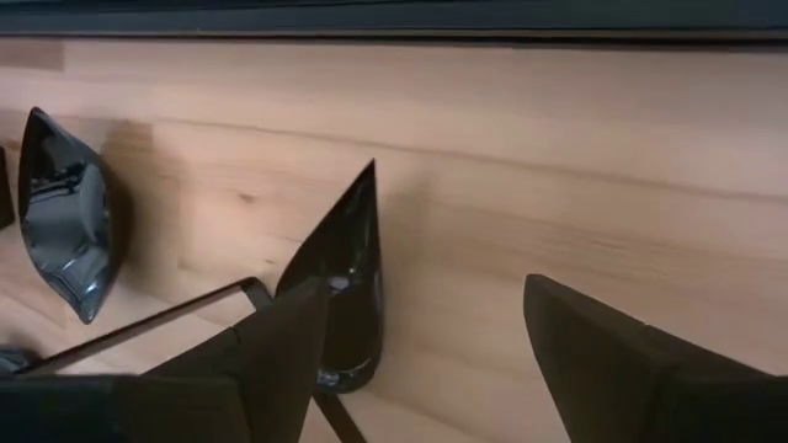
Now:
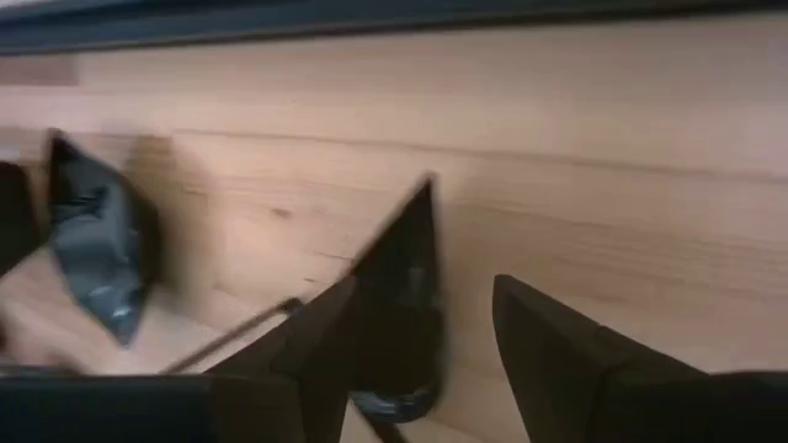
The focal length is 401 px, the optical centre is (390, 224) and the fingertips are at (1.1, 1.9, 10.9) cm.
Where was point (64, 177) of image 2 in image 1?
[44, 152]
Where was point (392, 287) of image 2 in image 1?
[337, 262]
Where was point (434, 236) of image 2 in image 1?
[377, 221]
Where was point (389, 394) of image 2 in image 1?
[335, 368]
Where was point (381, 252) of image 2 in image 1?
[324, 233]
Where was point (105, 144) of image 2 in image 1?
[87, 127]
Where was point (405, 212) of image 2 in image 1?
[345, 195]
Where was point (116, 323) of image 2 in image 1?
[81, 300]
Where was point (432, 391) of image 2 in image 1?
[371, 364]
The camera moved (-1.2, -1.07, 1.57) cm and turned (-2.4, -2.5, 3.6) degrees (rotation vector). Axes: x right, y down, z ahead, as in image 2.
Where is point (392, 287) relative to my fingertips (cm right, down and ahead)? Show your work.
In image 1: (337, 262)
Lens distortion: small
With the camera's turn undone = (337, 262) rotated by (2.4, 2.5, -3.6) degrees = (357, 248)
Shift in y = 248 - 287 = -39 px
Pixels from centre = 248 - 224 = 24 px
Depth = (focal length * move down - pixels from centre * move ahead) / shift = (401 * (-1.07) - 24 * 1.57) / (-39) = (-429.07 - 37.68) / (-39) = -466.75 / (-39) = 12.0 cm
Right of the camera = (x - centre x) * depth / focal length = (392 - 390) * 12.0 / 401 = 0.1 cm
Down from the camera = (y - centre y) * depth / focal length = (287 - 224) * 12.0 / 401 = 1.9 cm
From the fingertips = (right, down, depth) - fingertips = (0.1, 1.9, 12.0) - (1.1, 1.9, 10.9) = (-1.0, 0.0, 1.1) cm
Between the fingers? maybe
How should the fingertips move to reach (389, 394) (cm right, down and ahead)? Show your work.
In image 1: (335, 368)
Lens distortion: small
With the camera's turn undone = (335, 368) rotated by (2.4, 2.5, -3.6) degrees = (362, 351)
Shift in y = 351 - 394 = -43 px
Pixels from centre = 351 - 224 = 127 px
Depth = (focal length * move down - pixels from centre * move ahead) / shift = (401 * (-1.07) - 127 * 1.57) / (-43) = (-429.07 - 199.39) / (-43) = -628.46 / (-43) = 14.6 cm
Right of the camera = (x - centre x) * depth / focal length = (389 - 390) * 14.6 / 401 = 0.0 cm
Down from the camera = (y - centre y) * depth / focal length = (394 - 224) * 14.6 / 401 = 6.2 cm
From the fingertips = (right, down, depth) - fingertips = (0.0, 6.2, 14.6) - (1.1, 1.9, 10.9) = (-1.1, 4.3, 3.7) cm
Between the fingers? no
